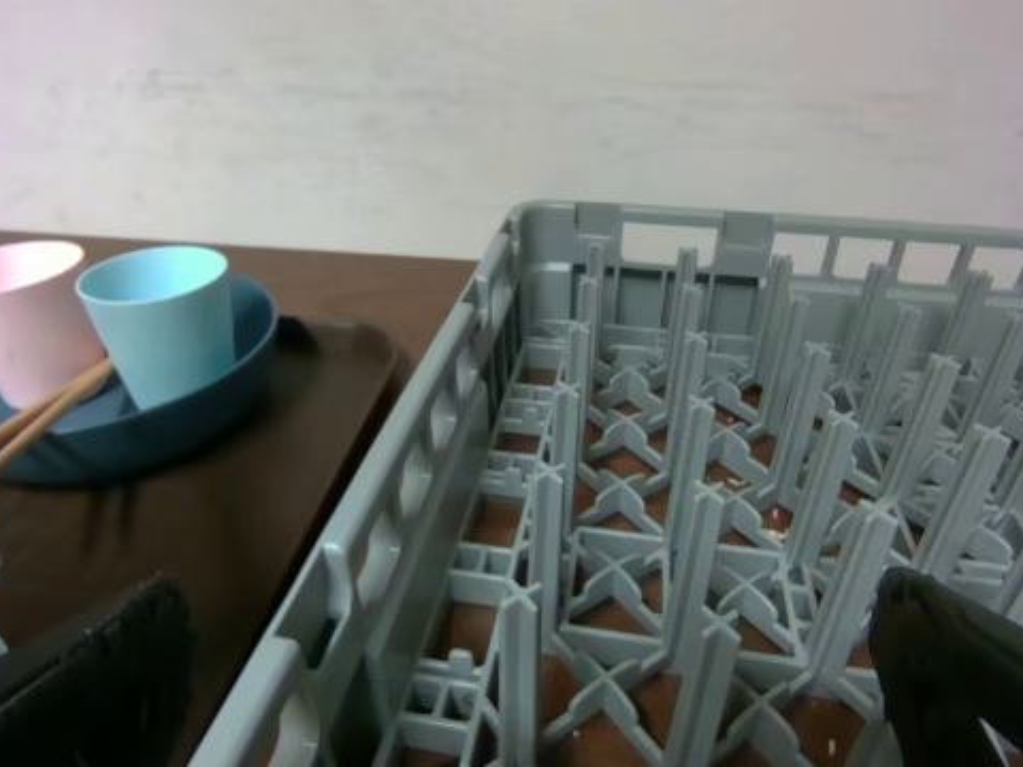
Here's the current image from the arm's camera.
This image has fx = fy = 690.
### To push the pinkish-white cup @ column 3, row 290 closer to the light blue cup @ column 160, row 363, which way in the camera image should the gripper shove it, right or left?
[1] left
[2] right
2

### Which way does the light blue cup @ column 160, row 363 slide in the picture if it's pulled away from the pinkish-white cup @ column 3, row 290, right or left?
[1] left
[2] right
2

